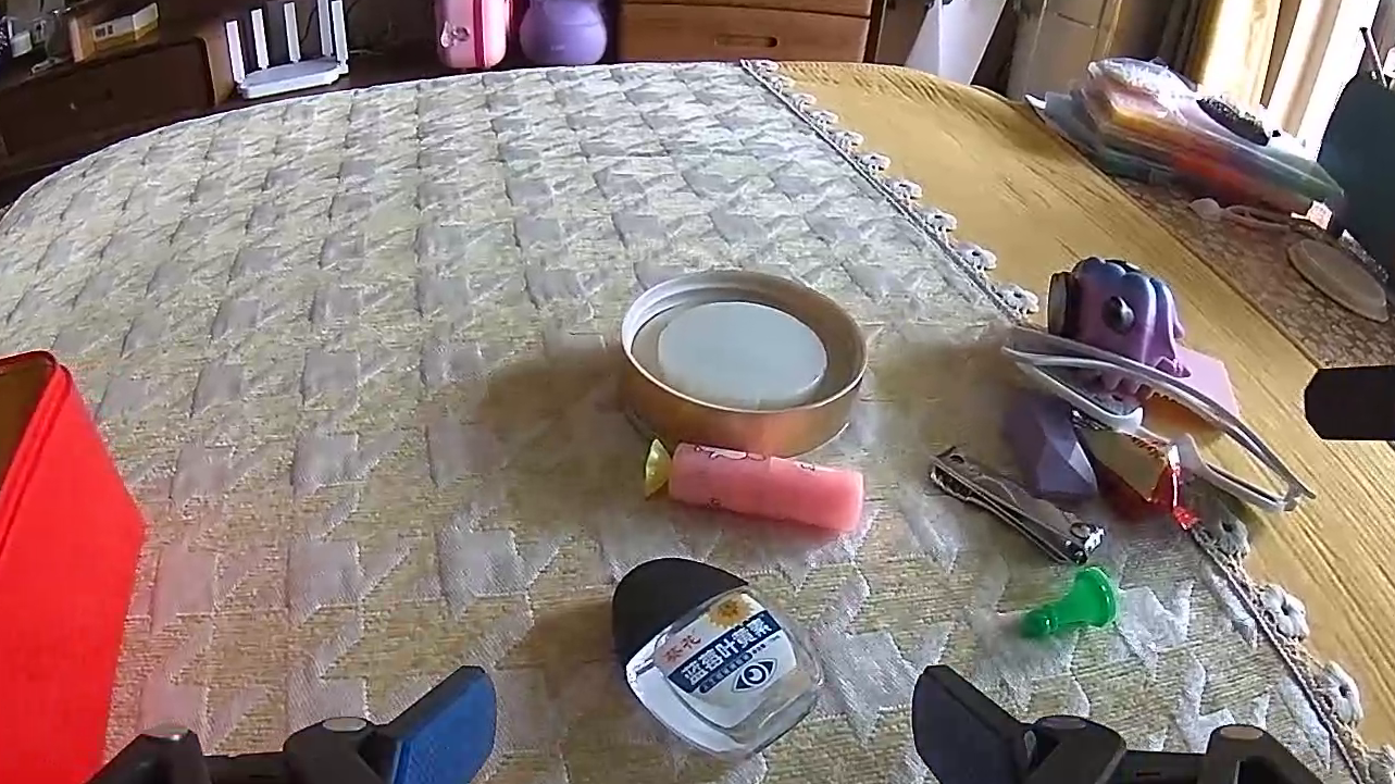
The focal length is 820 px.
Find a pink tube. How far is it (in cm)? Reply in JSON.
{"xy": [777, 488], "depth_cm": 21.7}
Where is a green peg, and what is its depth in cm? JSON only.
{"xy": [1092, 601], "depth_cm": 19.8}
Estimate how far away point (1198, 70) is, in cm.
123.3
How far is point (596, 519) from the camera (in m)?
0.221
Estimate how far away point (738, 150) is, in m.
0.408
